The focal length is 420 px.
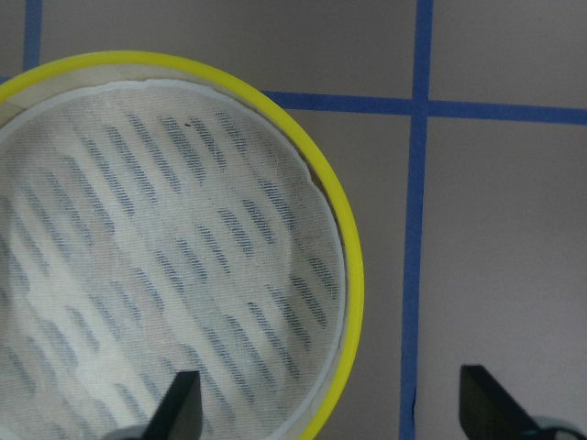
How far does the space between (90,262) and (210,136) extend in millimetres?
93

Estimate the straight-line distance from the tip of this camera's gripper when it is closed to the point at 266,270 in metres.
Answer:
0.080

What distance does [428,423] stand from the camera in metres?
0.238

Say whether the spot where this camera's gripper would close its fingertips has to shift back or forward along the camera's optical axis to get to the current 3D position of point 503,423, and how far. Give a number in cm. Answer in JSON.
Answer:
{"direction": "back", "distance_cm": 4.5}

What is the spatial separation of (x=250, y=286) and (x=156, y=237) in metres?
0.057

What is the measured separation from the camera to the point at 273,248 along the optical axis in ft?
0.748

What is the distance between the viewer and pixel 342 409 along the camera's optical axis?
0.778 feet

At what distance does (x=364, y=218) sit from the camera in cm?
23.7

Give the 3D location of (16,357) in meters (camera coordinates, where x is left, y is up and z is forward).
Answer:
(0.150, -0.075, 0.223)

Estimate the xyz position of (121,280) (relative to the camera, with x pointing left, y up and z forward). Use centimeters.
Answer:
(9.5, -3.4, 22.6)

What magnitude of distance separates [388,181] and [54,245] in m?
0.184

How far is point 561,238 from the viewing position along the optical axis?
9.52 inches

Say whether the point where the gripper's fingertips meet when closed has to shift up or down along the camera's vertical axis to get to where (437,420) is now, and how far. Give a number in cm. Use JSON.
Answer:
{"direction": "down", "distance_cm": 5.5}

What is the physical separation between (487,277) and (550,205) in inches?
2.16

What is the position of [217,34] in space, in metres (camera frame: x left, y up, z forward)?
(0.045, 0.102, 0.236)

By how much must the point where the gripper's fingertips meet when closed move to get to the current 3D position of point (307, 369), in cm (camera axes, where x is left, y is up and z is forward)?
(0.6, -2.2, 6.8)

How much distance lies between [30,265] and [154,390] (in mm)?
94

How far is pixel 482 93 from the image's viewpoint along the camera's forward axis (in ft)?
0.789

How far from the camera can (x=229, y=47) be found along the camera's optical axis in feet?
0.776

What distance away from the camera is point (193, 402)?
13.4 cm

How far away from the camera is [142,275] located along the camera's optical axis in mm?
226

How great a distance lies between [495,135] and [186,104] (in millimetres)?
172
